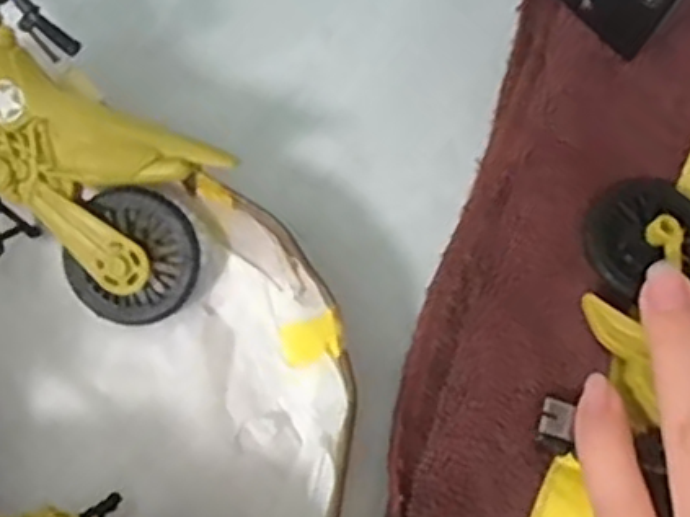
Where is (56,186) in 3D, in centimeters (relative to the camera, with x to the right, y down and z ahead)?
(-7.8, -2.0, 24.4)

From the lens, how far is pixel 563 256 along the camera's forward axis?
268 millimetres

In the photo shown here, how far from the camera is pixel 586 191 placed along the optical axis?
274 mm

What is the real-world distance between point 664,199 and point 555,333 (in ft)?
0.17

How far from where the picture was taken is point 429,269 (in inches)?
10.60

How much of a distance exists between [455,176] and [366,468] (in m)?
0.09

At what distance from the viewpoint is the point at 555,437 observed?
0.809ft

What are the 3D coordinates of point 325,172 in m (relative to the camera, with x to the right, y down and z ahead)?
(-0.006, -0.027, 0.282)

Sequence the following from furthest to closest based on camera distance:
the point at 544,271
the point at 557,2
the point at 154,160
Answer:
the point at 557,2 > the point at 544,271 > the point at 154,160

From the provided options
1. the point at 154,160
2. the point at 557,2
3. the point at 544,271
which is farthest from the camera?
the point at 557,2

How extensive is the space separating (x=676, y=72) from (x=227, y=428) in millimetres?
171

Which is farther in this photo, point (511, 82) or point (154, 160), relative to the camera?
point (511, 82)

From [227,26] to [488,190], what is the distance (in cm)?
9.8

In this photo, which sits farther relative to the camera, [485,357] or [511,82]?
[511,82]

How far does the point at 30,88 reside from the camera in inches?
9.34

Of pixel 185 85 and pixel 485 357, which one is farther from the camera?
pixel 185 85

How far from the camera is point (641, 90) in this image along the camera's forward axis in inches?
11.05

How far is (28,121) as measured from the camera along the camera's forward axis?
23.8cm

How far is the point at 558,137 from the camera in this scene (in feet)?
0.89

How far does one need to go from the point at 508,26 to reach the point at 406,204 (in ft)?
0.22

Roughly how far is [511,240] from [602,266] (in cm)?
2.6

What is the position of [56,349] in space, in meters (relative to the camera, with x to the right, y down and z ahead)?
(-0.084, 0.027, 0.261)

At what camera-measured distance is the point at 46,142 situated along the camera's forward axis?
0.790ft
